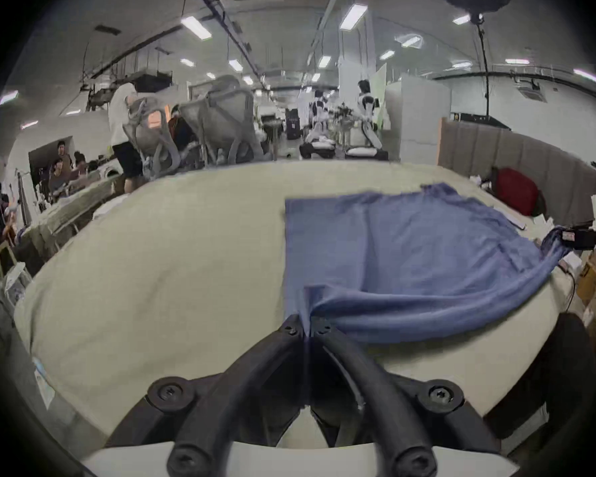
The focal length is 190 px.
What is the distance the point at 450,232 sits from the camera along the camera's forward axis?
280 mm

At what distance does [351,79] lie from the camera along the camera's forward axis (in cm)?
405.9

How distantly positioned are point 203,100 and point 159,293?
105.5 centimetres

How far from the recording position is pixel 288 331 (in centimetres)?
9.0

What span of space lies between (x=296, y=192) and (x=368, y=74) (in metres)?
6.062

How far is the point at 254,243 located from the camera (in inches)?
12.21

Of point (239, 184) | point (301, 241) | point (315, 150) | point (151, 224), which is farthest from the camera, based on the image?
point (315, 150)

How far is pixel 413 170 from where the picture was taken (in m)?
0.824

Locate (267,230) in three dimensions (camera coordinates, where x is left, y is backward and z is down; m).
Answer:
(0.055, -0.345, -0.014)

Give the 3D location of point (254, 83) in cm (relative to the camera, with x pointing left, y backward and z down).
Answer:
(164.6, -537.4, -568.1)

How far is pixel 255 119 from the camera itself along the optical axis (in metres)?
1.088

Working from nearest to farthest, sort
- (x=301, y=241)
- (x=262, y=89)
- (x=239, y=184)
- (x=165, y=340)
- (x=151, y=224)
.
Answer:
(x=165, y=340) → (x=301, y=241) → (x=151, y=224) → (x=239, y=184) → (x=262, y=89)

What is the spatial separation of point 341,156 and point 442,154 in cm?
277.6

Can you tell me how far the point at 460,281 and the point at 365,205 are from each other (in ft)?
0.864

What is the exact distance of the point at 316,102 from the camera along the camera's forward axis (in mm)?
3008

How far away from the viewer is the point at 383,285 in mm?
208

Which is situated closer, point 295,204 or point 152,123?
point 295,204

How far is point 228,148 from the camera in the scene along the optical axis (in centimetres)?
108.4

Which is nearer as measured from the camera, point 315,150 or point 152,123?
point 152,123

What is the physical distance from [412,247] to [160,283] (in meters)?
0.380

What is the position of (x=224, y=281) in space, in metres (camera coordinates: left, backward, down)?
(0.096, -0.236, 0.056)

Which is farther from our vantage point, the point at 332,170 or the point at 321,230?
the point at 332,170

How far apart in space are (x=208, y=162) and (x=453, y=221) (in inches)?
55.26
